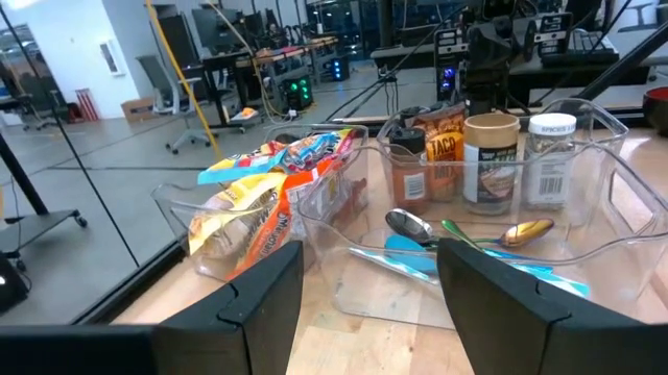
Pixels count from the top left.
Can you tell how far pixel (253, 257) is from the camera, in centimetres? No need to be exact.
34 cm

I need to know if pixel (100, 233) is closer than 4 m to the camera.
Yes

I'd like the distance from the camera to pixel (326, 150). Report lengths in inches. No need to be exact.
16 in

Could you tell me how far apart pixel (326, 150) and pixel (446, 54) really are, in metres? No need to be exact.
0.26 m

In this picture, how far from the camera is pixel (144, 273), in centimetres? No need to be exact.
39 cm

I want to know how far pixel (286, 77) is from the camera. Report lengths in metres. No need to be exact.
4.54 m

